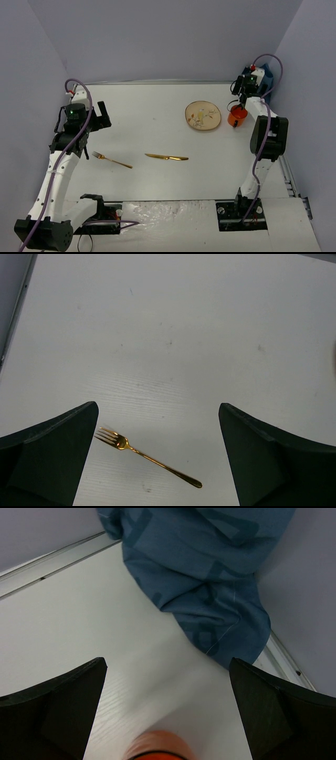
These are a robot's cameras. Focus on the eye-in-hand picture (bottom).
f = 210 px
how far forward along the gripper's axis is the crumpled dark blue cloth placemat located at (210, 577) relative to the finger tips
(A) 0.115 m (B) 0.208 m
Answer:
(A) 0.115 m
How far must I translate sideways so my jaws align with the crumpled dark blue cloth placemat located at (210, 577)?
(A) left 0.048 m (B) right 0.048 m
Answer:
(B) right 0.048 m
